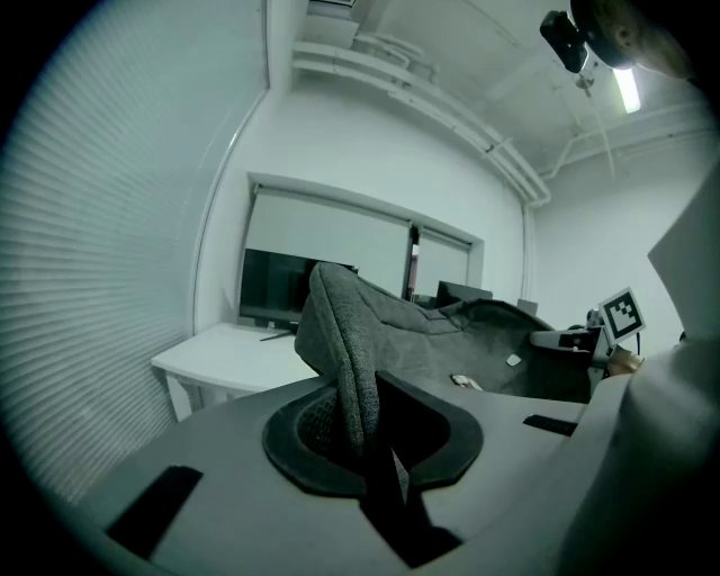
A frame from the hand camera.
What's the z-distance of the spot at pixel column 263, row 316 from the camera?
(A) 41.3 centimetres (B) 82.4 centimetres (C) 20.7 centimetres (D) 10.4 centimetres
B
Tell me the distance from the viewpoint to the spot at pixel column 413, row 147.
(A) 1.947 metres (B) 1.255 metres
B
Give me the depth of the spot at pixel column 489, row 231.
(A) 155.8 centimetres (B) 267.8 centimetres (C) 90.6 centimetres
A
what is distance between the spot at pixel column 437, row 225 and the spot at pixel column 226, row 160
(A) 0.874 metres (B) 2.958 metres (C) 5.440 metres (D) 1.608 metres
D
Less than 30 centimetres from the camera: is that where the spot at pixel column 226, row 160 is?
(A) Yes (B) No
B
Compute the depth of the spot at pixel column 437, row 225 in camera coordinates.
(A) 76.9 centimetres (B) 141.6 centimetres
B
